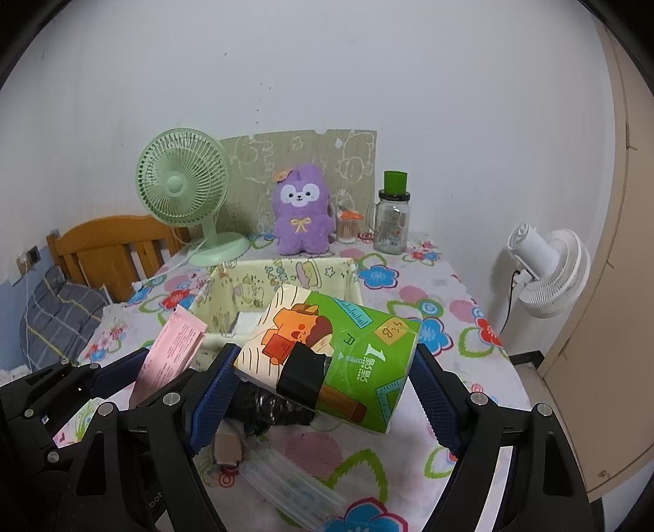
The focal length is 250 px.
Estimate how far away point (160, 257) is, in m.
0.73
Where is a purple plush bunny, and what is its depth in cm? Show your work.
Location: (301, 198)
Opposite edges: (274, 211), (327, 208)
Span in the image = √((327 - 274)² + (211 - 208)²) = 53 px
Physical span ≈ 12.4 cm
Depth = focal length × physical span / span in the image = 250 × 12.4 / 53 = 58.5 cm
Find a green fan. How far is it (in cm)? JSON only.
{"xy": [182, 170], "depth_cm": 39.6}
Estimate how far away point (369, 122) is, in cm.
53.5
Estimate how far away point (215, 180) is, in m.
0.44
